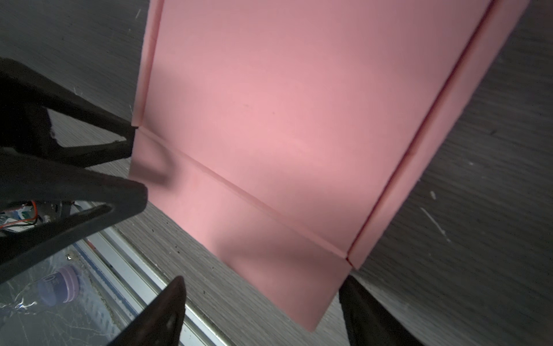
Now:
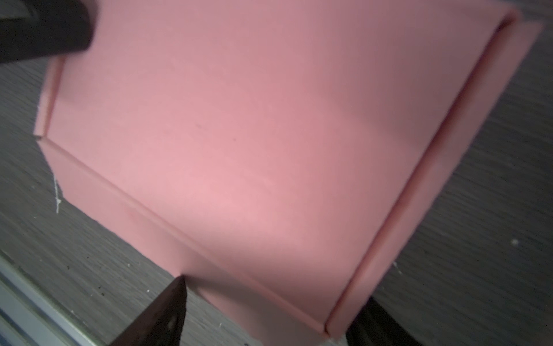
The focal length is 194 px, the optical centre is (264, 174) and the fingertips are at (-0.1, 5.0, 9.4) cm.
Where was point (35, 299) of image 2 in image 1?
[130, 254]
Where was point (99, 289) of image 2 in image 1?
[175, 248]
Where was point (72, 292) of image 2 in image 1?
[156, 250]
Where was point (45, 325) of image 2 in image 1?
[138, 274]
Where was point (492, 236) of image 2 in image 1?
out of view
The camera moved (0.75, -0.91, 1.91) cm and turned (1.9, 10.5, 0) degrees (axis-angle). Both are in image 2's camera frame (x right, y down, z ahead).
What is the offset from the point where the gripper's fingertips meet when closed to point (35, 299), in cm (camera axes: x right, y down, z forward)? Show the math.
Match in image 1: (130, 254)
Lens distortion: small
Corrected for the turn = (130, 254) rotated by (-1.9, -10.5, 0) degrees = (66, 276)
Disparity in x = 66 - 35 = 31 px
Pixels from centre = 66 - 264 = -198 px
Depth = (focal length * move right - pixels from centre * move ahead) / disparity = (194 * 0.75 - (-198) * 1.91) / 31 = (145.5 - (-378.18)) / 31 = 523.68 / 31 = 16.9 cm
Right of the camera: about -20.1 cm
Down from the camera: about 10.3 cm
From the fingertips = (right, down, depth) - fingertips = (-20.1, 10.3, 16.9) - (-0.1, 5.0, 9.4) = (-20.0, 5.3, 7.5) cm
Between the fingers? no
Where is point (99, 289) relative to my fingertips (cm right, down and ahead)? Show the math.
Match in image 1: (175, 248)
Lens distortion: small
Corrected for the turn = (175, 248) rotated by (-1.9, -10.5, 0) degrees = (126, 264)
Disparity in x = 126 - 99 = 27 px
Pixels from centre = 126 - 264 = -138 px
Depth = (focal length * move right - pixels from centre * move ahead) / disparity = (194 * 0.75 - (-138) * 1.91) / 27 = (145.5 - (-263.58)) / 27 = 409.08 / 27 = 15.2 cm
Right of the camera: about -12.9 cm
Down from the camera: about 8.5 cm
From the fingertips = (right, down, depth) - fingertips = (-12.9, 8.5, 15.2) - (-0.1, 5.0, 9.4) = (-12.8, 3.5, 5.8) cm
Between the fingers? no
